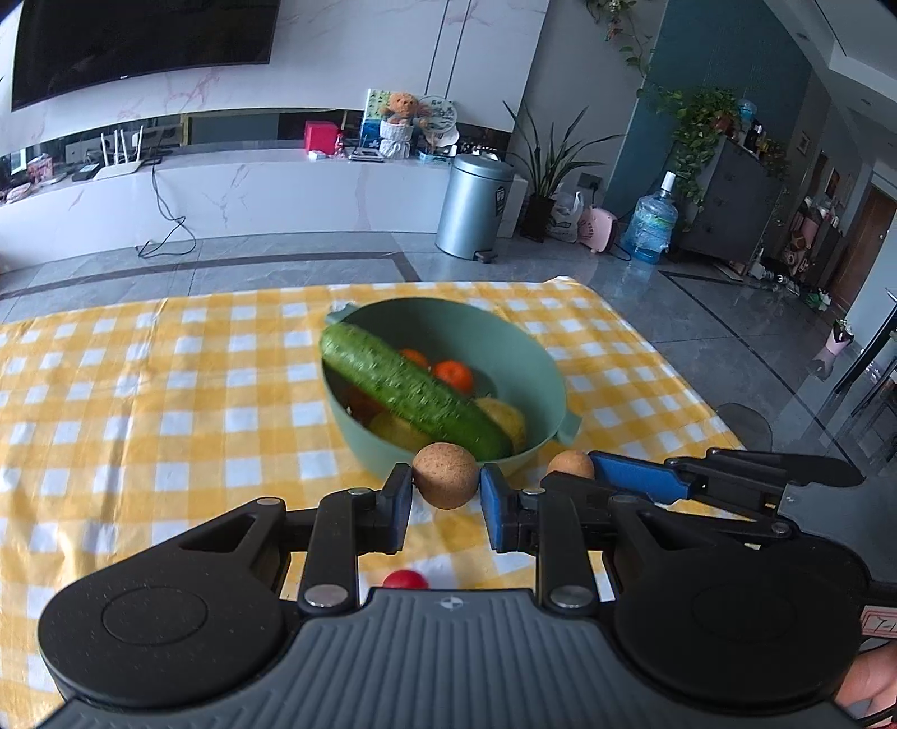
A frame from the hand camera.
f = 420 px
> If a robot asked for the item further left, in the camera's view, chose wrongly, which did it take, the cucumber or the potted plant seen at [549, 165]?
the potted plant
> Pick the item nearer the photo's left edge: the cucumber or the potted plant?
the cucumber
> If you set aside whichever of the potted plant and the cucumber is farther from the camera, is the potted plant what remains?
no
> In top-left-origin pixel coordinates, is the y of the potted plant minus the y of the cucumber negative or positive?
negative
